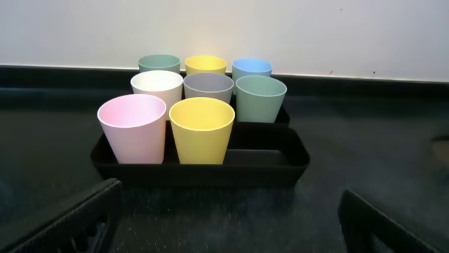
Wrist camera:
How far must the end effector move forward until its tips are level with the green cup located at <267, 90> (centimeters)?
That'd be 30.1 centimeters.
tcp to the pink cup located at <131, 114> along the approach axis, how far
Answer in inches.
Roughly 7.4 inches ahead of the tips.
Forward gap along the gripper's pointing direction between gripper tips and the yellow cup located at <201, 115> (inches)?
7.8 inches along the approach axis.
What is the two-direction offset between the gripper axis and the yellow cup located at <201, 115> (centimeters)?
Move 3.6 centimeters to the left and 4.4 centimeters down.
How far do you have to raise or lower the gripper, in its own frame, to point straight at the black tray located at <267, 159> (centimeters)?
For the arm to point straight at the black tray located at <267, 159>, its up/down shift in the tool frame is 12.0 centimeters down.
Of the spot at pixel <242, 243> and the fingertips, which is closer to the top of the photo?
The fingertips are closer to the top edge than the spot at pixel <242, 243>.
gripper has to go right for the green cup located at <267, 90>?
Yes.
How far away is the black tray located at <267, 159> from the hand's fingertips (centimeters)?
Close to 25.3 centimeters.
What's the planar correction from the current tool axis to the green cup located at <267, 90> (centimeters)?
Aligning the claw with the green cup located at <267, 90> in the gripper's own frame takes 6.1 centimeters to the right and 4.1 centimeters down.
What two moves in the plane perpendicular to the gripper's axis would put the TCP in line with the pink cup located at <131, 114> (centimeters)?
In the gripper frame, pointing the fingers straight at the pink cup located at <131, 114> calls for a shift of 12.5 centimeters to the left and 4.1 centimeters down.
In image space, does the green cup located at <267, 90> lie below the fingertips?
No.
